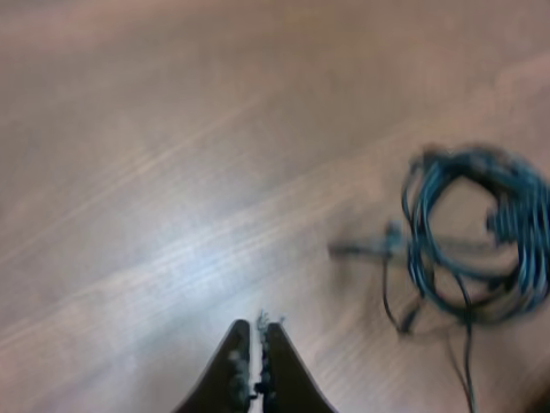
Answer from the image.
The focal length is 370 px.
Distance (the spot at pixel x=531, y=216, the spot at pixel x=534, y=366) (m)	0.34
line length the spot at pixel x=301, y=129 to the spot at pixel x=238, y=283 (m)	0.22
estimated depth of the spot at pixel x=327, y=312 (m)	0.42
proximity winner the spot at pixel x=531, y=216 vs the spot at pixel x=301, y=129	spot at pixel x=531, y=216
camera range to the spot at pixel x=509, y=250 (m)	0.51
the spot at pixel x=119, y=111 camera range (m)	0.44
